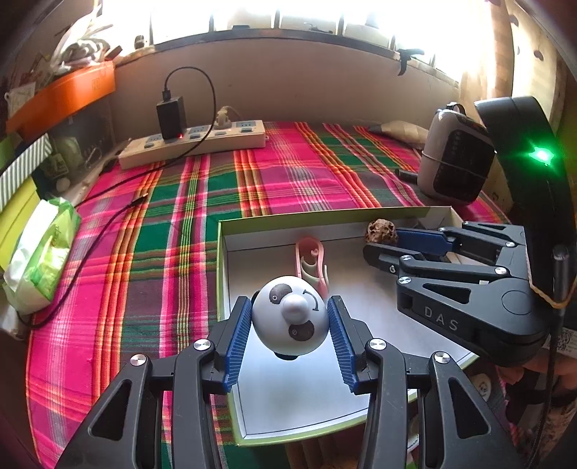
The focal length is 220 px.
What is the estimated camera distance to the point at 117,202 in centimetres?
22.6

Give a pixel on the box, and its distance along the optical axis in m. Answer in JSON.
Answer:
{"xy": [282, 397], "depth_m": 0.112}

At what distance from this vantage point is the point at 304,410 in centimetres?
10.7

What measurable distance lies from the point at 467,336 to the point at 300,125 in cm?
45.6

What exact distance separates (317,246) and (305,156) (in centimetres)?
19.7

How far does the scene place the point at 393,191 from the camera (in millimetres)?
270

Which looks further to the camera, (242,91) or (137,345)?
(242,91)

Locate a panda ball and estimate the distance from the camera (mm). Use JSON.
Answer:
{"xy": [290, 316], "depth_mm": 104}

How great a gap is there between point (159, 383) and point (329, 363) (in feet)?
0.341

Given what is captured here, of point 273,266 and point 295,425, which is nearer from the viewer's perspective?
point 295,425

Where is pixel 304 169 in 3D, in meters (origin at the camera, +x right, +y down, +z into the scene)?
(0.022, -0.102, 0.286)

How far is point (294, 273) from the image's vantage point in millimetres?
173

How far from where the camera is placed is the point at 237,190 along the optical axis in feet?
0.799

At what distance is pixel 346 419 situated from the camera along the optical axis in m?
0.103

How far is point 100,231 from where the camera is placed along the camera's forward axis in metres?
0.190

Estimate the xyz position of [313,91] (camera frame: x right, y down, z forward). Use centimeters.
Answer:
(5.5, -34.0, 40.4)

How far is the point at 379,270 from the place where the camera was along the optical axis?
7.07 inches

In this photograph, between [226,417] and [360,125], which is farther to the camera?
[360,125]

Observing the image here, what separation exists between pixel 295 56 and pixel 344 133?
0.677 ft
